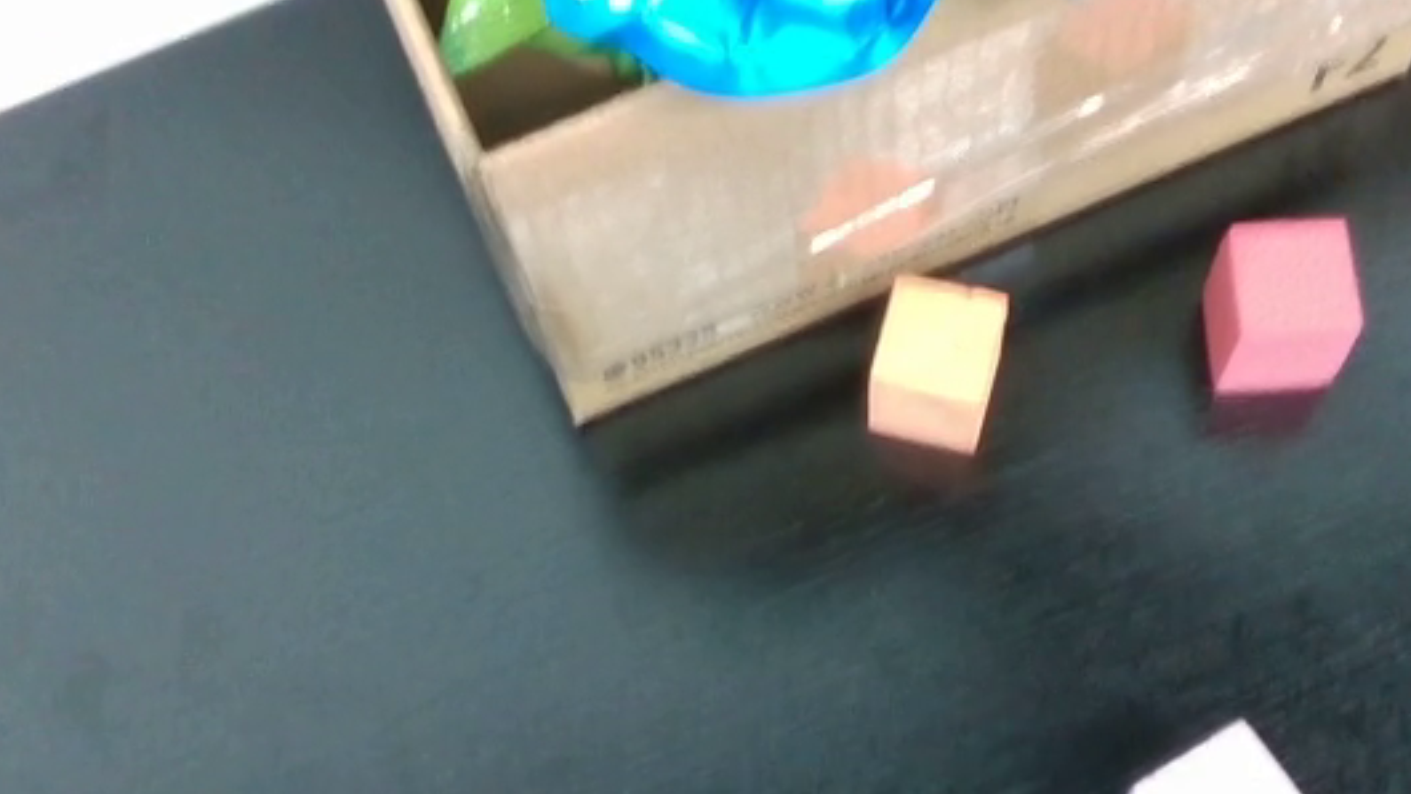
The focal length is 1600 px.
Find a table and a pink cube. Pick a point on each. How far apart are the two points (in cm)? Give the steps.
Table: pixel (246, 659), depth ~ 52.8 cm
Pink cube: pixel (1284, 307), depth ~ 49.4 cm
Gap across the image ~ 34.5 cm
Depth gap = 52.8 - 49.4 = 3.4 cm
Distance = sqrt(gap across the image**2 + depth gap**2) = sqrt(34.5**2 + 3.4**2) = 34.7 cm
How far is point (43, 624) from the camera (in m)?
0.542
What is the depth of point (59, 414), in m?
0.572
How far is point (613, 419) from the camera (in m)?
0.545
